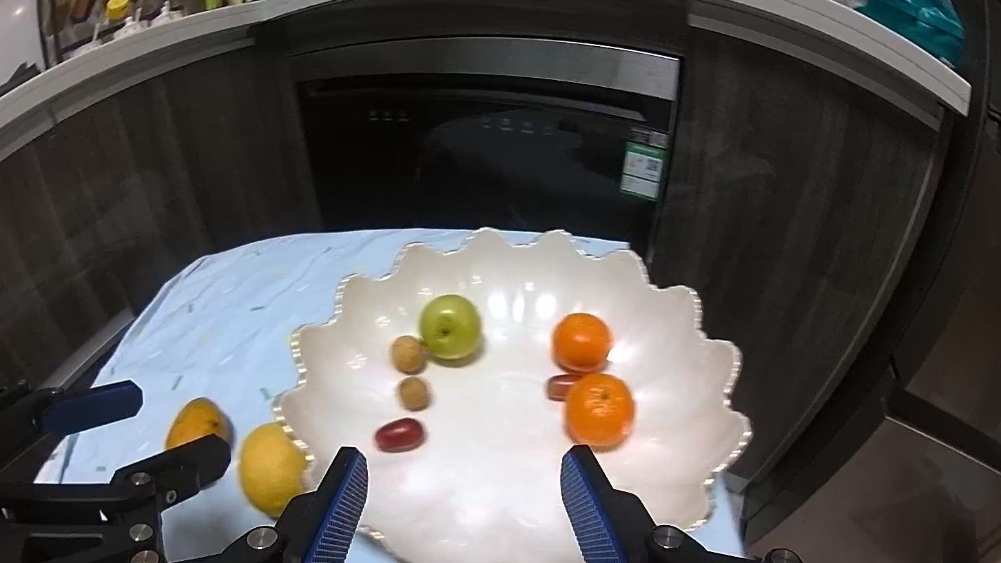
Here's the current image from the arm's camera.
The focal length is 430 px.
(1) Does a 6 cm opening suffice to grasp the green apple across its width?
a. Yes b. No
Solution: a
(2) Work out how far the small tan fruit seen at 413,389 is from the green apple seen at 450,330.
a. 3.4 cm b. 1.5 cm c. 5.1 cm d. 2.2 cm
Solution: c
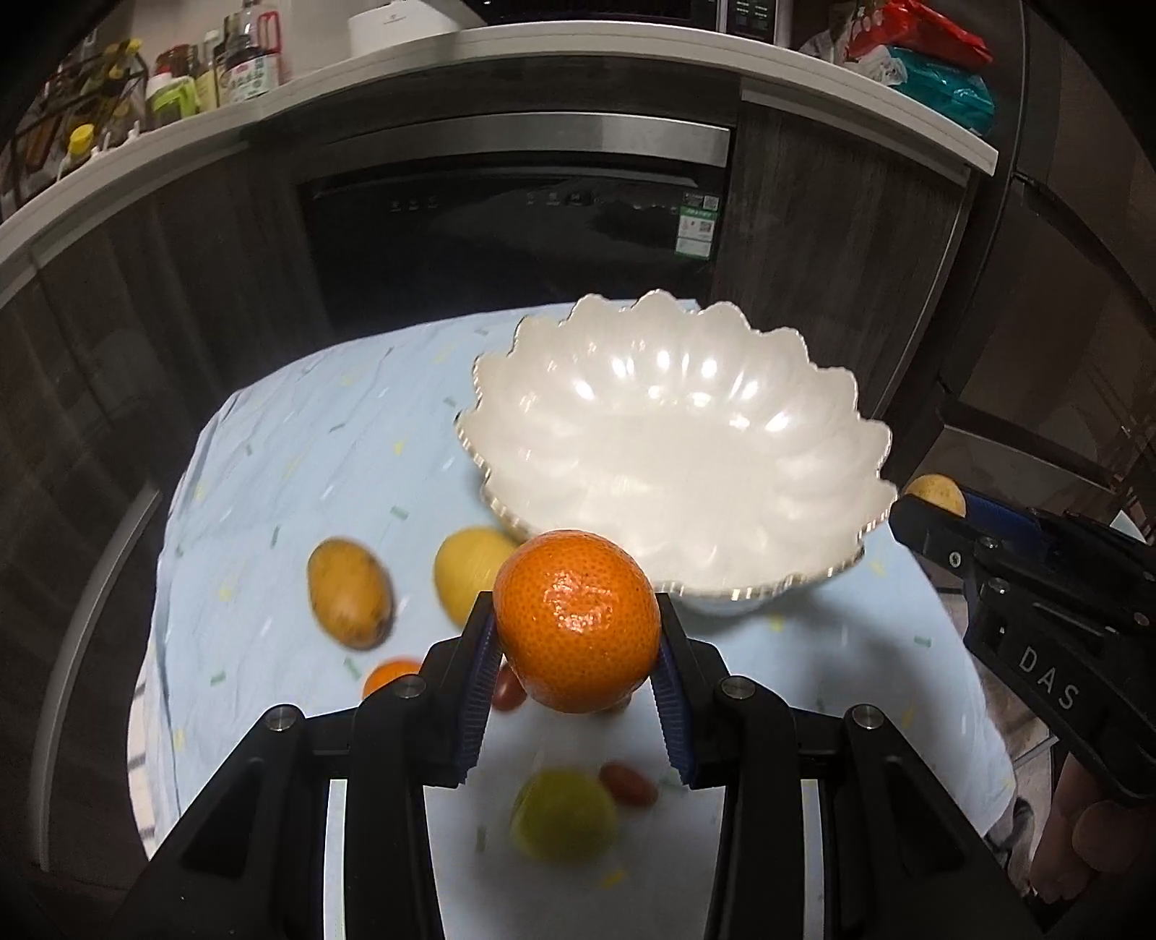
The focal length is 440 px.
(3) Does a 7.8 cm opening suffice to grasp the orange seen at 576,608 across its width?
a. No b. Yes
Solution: b
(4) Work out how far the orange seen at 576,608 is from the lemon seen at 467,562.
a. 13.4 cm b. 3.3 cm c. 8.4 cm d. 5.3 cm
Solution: a
